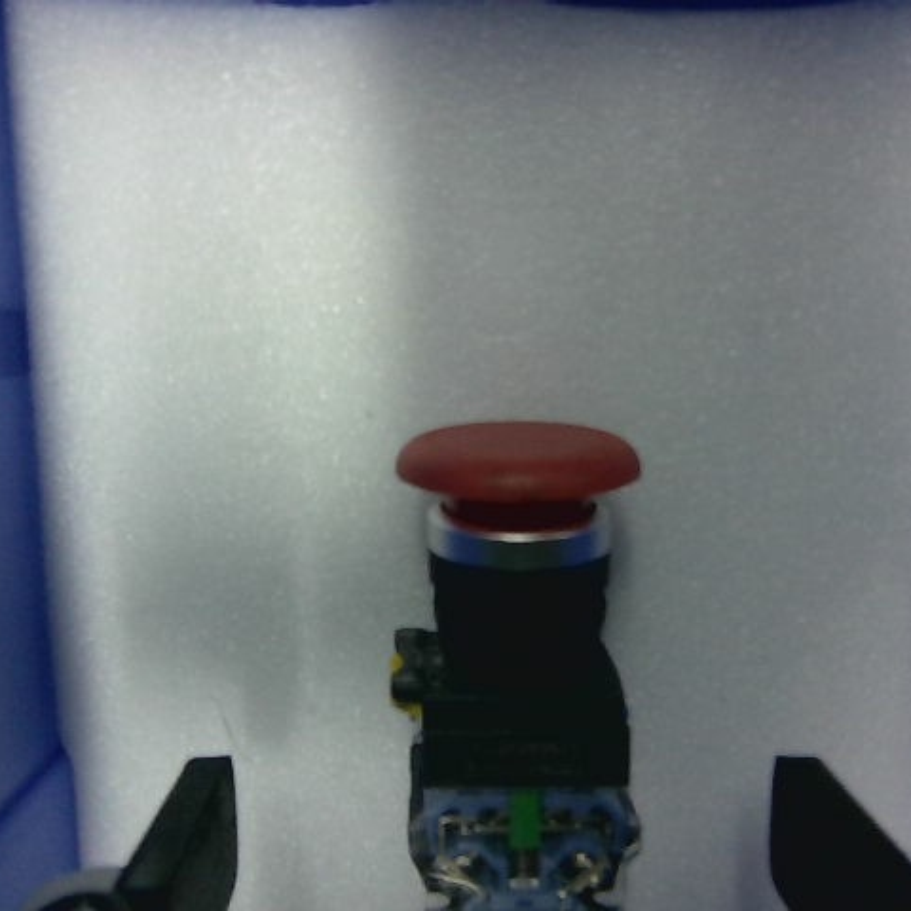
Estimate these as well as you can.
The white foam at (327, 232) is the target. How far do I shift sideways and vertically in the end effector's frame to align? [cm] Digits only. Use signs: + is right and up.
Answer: [-3.3, 9.7]
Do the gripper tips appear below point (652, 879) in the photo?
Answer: no
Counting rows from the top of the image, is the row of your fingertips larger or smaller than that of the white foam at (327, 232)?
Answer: larger
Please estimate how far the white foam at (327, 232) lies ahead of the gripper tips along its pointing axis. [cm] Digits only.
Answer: 0.6
